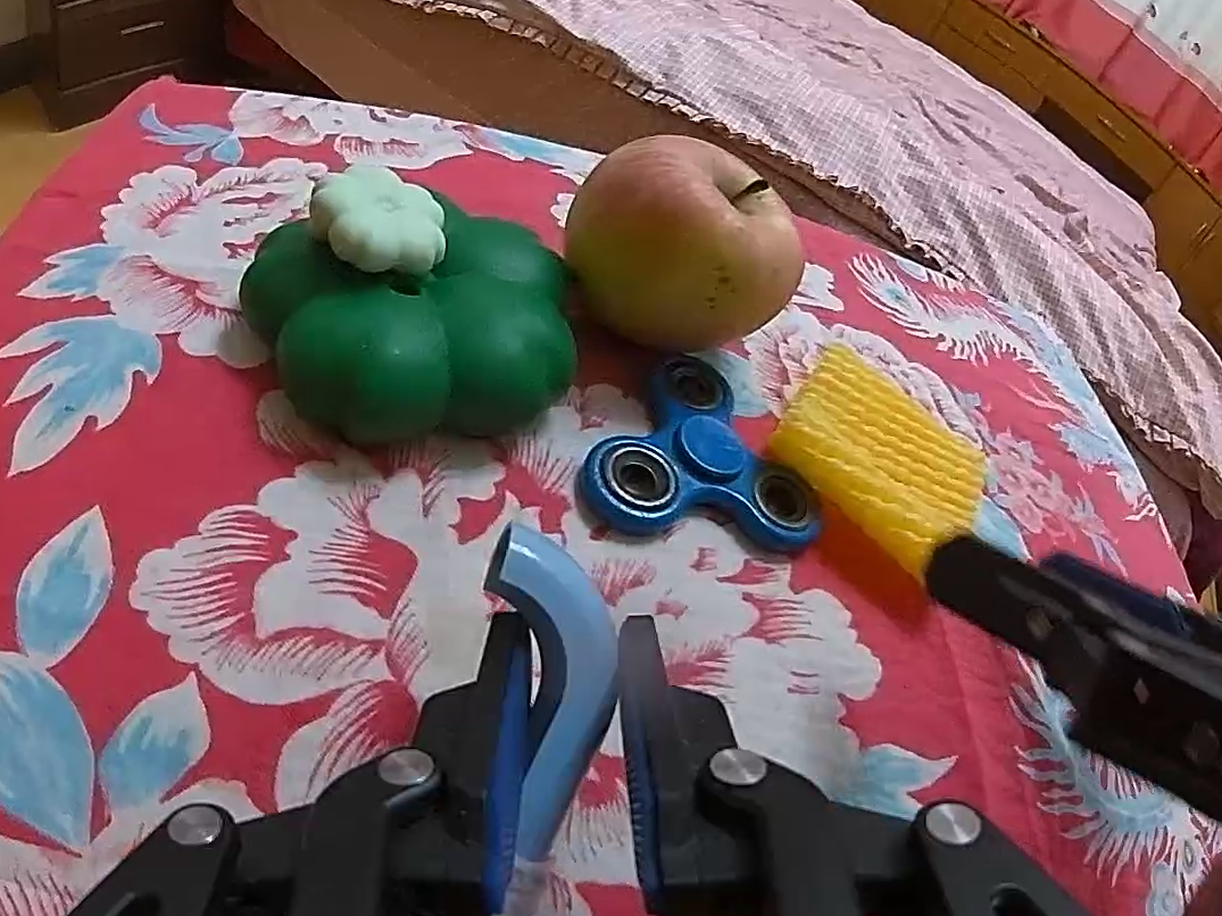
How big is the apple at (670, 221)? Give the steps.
Actual size: about 6.5 cm
Opposite edges: (633, 142), (728, 342)
Size in the image = sqrt((728 - 633)^2 + (342 - 142)^2) = 221 px
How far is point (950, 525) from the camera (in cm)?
20.0
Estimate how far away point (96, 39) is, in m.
0.924
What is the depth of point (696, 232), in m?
0.182
